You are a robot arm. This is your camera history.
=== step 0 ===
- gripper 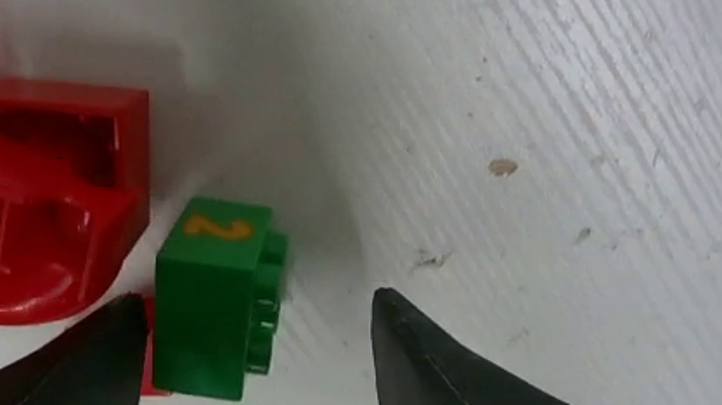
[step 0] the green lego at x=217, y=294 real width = 2.5 centimeters.
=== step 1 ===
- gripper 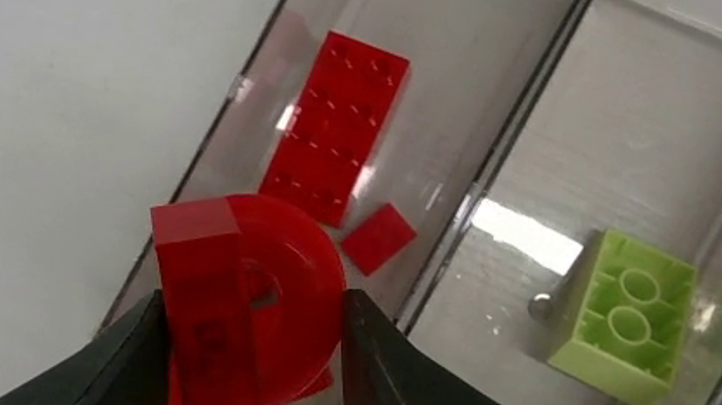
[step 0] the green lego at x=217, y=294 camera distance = 13.1 centimeters.
